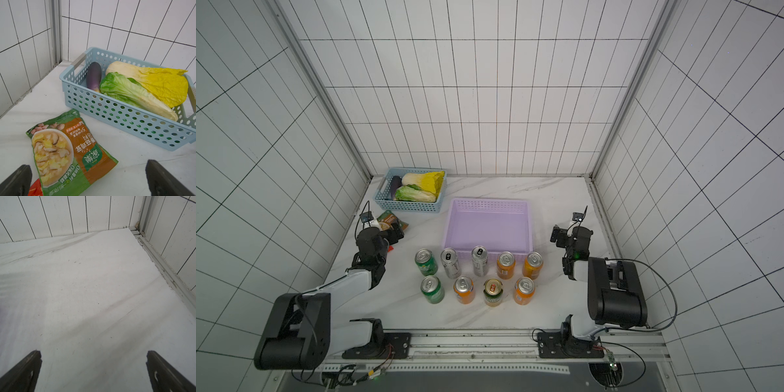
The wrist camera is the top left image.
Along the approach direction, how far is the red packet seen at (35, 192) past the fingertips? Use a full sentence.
Only counting the approach direction, the red packet seen at (35, 192) is forward of the fingertip plane by 29 mm.

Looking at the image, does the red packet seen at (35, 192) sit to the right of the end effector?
no

